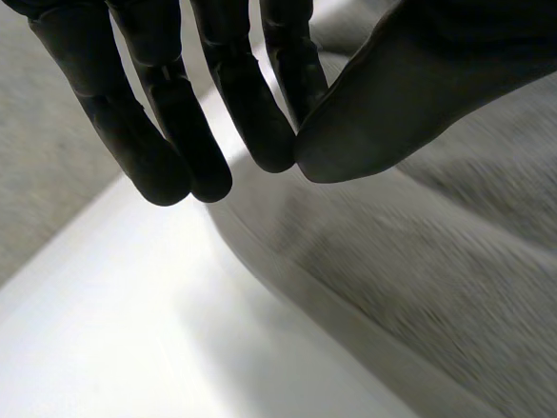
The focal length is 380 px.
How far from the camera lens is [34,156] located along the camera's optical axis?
58.4cm

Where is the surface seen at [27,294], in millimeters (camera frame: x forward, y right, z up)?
(482, -331, -113)

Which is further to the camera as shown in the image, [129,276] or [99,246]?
[99,246]

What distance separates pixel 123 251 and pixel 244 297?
215 millimetres

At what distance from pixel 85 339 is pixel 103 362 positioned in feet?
0.165

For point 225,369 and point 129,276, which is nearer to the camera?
point 225,369

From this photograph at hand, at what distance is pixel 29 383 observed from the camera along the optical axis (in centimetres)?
31.4

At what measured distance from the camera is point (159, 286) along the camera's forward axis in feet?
0.984

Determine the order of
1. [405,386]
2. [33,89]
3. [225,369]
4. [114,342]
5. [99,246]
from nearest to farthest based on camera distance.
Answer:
[405,386] → [225,369] → [114,342] → [99,246] → [33,89]

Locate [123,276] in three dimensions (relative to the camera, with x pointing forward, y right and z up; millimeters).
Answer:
(350, -147, -64)

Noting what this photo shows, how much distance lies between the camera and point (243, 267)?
0.253 meters

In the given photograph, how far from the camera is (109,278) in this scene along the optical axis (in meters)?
0.363

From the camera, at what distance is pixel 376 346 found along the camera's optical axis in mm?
164

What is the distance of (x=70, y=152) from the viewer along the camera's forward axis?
2.010 ft

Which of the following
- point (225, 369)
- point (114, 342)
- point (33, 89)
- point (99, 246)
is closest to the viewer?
point (225, 369)

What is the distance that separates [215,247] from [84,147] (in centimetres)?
45.5

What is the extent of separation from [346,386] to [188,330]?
120 mm

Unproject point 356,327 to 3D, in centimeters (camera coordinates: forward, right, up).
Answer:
(17.5, 3.6, -5.5)

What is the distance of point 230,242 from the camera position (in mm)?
283

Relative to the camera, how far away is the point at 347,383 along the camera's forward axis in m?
0.160

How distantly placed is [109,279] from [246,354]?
0.720 feet

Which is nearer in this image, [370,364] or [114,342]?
[370,364]

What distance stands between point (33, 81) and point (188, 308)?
0.516 meters
